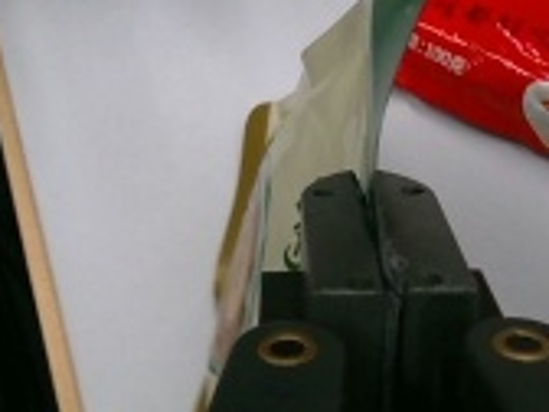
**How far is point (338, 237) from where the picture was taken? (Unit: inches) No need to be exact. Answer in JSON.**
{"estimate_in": 4}

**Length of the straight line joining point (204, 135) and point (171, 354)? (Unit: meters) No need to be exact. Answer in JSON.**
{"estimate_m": 0.08}

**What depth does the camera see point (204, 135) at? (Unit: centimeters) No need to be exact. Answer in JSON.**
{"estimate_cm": 28}

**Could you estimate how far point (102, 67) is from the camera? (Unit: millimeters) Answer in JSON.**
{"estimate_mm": 298}

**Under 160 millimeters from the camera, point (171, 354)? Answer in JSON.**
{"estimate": false}

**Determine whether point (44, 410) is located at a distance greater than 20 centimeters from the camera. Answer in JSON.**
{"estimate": true}

